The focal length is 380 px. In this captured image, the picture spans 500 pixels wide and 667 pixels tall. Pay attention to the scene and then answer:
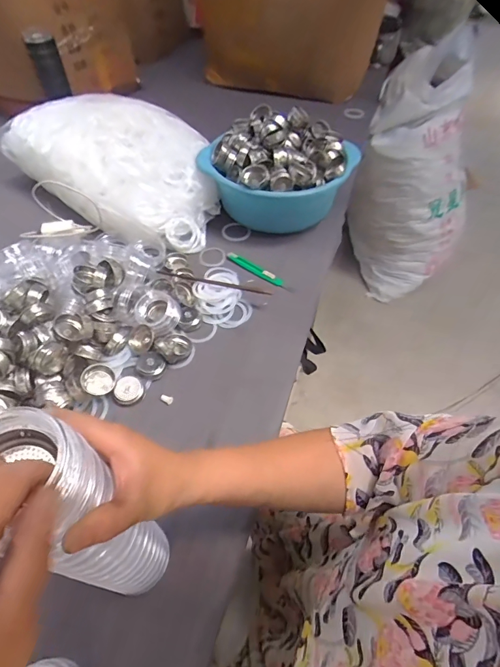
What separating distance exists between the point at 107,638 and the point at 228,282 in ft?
1.602

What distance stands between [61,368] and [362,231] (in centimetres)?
131.1

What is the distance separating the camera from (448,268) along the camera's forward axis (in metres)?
1.606

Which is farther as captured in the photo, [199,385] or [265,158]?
[265,158]

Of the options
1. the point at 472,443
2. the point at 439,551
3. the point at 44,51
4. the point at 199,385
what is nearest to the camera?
the point at 439,551

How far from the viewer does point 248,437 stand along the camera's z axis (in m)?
0.550

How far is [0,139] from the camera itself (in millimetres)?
780

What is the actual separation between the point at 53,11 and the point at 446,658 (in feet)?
4.326

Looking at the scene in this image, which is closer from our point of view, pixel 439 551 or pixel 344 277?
pixel 439 551

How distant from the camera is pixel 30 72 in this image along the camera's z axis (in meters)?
0.949

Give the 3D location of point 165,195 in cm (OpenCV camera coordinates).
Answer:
(-15.6, -25.5, 69.5)

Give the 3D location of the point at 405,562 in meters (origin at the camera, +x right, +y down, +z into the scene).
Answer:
(0.114, 0.168, 0.276)

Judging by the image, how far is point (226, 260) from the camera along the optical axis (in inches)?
28.21

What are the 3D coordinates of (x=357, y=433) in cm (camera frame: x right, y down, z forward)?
(10.1, 9.4, 35.3)

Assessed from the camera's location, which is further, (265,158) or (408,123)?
(408,123)

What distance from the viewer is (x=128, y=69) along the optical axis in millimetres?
1190

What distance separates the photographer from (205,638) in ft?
1.250

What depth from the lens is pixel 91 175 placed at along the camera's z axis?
0.690m

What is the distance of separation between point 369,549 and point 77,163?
753mm

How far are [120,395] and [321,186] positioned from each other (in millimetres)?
494

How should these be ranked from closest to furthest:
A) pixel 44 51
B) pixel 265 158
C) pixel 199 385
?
1. pixel 199 385
2. pixel 265 158
3. pixel 44 51

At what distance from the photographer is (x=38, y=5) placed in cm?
87.5

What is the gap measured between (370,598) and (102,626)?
0.274m
